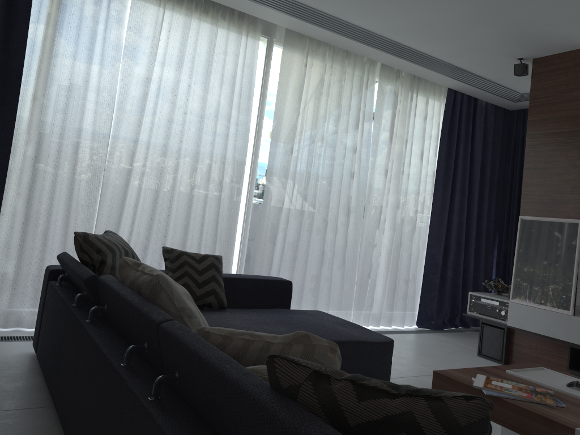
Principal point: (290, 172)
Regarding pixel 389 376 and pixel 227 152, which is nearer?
pixel 389 376

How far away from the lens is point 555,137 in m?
3.99

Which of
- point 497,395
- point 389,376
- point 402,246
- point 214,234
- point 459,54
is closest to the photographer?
point 497,395

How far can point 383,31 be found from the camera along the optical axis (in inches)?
161

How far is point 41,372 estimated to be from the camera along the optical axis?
2.57 meters

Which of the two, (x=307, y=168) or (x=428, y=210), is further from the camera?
(x=428, y=210)

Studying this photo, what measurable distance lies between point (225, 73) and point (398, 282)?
8.85ft

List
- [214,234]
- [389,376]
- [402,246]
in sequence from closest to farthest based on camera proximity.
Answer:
[389,376], [214,234], [402,246]

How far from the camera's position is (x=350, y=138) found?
4.72 metres

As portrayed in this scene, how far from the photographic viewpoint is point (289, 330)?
2.80m

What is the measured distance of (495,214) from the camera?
5.88 metres

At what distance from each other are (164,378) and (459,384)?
4.62 feet

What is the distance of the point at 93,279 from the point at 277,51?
2.98m

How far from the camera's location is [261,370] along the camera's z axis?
3.66 feet

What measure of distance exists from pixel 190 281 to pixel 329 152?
199 centimetres

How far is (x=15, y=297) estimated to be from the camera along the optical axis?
3251 mm

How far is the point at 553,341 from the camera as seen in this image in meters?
3.75

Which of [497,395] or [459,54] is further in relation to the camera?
[459,54]

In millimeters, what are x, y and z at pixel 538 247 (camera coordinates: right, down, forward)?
(1961, 587, 3950)

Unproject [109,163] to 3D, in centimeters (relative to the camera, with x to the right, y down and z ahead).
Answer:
(-129, -6, 358)

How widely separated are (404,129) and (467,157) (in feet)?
3.17

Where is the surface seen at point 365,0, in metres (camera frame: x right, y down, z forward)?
(0.54, -1.23, 3.58)

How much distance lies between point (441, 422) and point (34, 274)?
320 centimetres
